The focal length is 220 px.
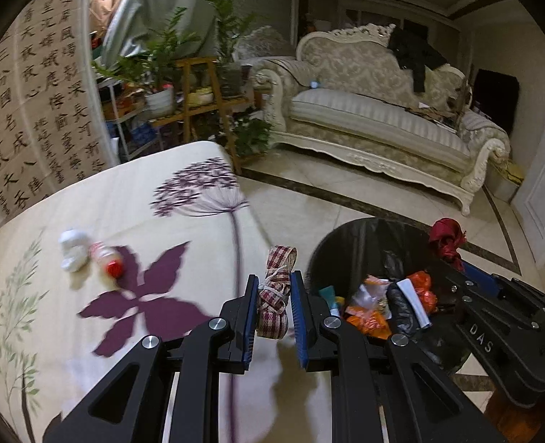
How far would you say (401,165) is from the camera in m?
1.24

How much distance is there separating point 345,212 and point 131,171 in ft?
3.50

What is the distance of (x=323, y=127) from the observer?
1.33 m

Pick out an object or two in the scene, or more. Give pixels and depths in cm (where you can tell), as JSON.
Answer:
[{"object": "wooden plant stand", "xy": [199, 103], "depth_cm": 98.8}, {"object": "cream sofa", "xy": [379, 125], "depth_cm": 112.2}, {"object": "black-lined trash bin", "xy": [347, 237], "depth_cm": 32.1}, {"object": "floral tablecloth", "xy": [127, 208], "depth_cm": 23.1}, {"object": "small red-capped bottle", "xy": [107, 260], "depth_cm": 15.1}, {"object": "crumpled white tissue", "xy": [74, 249]}]

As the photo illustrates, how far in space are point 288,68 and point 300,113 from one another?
0.34 meters

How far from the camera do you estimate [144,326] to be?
13.3cm

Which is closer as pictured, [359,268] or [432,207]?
[359,268]

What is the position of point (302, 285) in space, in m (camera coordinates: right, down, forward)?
(0.015, 0.031, 0.103)

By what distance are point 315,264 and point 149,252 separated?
0.19m

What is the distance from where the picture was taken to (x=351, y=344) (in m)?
0.06

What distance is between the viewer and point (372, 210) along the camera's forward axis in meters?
1.18

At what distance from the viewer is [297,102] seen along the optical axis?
1272 mm

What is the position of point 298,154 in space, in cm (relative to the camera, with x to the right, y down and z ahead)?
(19.7, -50.6, 160.4)

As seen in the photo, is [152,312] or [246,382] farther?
[152,312]

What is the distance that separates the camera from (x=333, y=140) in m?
1.36

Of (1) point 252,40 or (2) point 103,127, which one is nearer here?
(2) point 103,127

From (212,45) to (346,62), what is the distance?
1.08m

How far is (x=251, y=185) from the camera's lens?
51.84 inches
